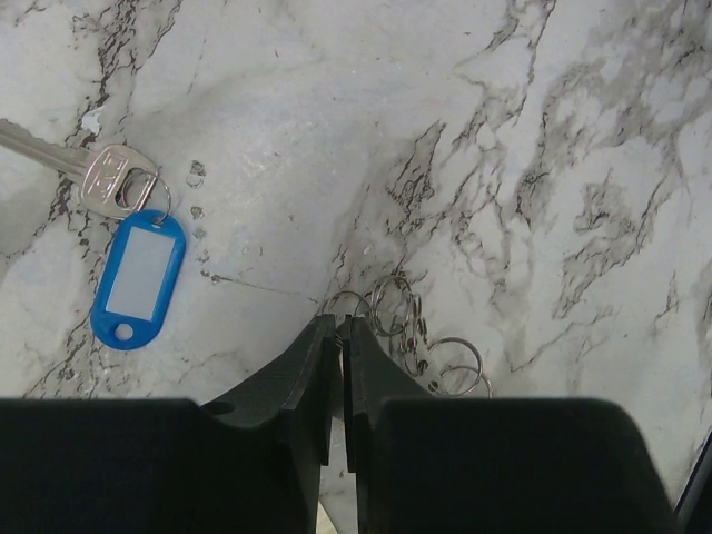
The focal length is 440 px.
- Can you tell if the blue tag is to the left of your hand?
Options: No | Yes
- Yes
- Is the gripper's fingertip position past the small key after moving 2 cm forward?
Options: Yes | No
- No
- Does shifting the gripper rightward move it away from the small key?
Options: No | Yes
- Yes
